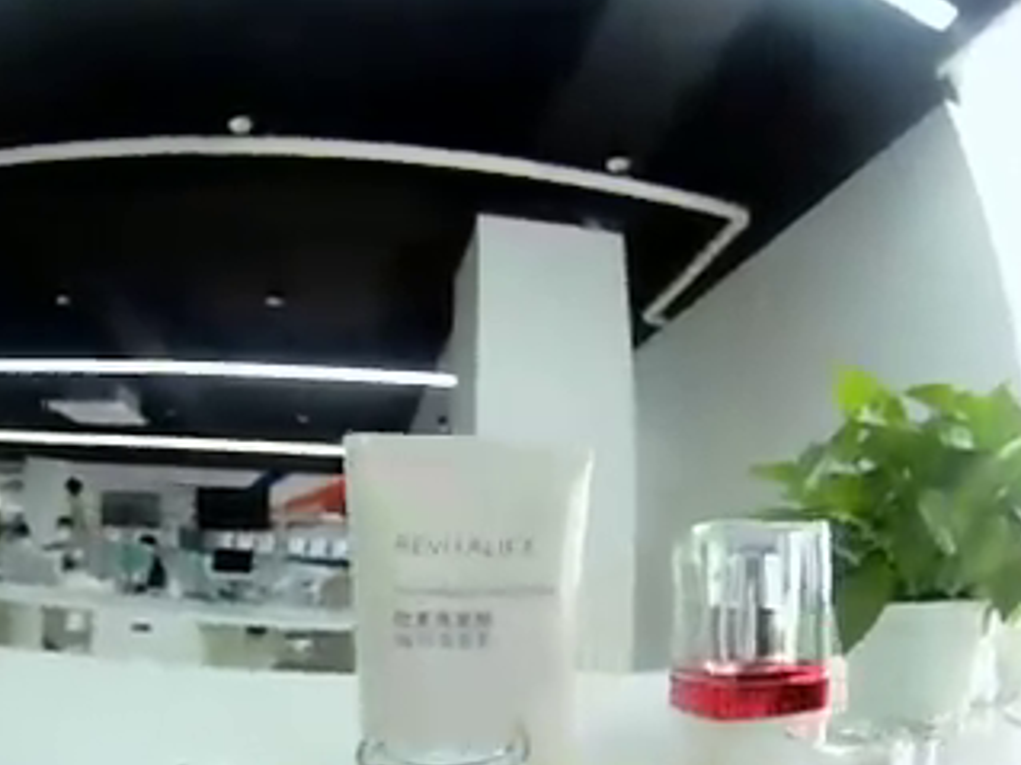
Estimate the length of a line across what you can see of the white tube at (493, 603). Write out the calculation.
True size: about 4.9 cm
Edge pixels: (356, 594), (570, 609)
Size in the image = sqrt((570 - 356)^2 + (609 - 594)^2) = 215 px
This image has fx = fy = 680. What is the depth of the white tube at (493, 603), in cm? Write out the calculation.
Depth = focal length * true size / size in the image = 680 * 4.9 / 215 = 15.5 cm
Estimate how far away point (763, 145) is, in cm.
237.8
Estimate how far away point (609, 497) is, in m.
2.91
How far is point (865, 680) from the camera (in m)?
0.52
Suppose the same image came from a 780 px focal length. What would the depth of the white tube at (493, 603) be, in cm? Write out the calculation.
Depth = focal length * true size / size in the image = 780 * 4.9 / 215 = 17.8 cm
